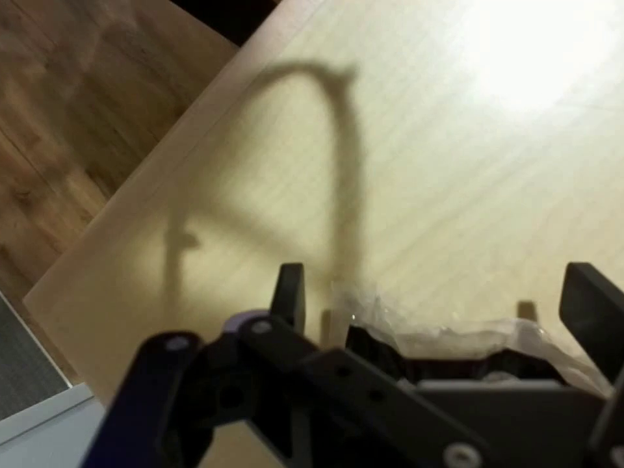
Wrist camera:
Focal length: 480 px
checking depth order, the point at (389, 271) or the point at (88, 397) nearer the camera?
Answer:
The point at (389, 271).
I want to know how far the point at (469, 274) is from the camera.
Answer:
9.0 in.
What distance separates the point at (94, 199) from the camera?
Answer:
49.3 in.
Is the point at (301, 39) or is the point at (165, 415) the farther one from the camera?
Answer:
The point at (301, 39).
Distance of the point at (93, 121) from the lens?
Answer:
48.5 in.
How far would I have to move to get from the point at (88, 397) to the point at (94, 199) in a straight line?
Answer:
18.8 in.
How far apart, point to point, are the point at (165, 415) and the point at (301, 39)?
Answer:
8.3 in.
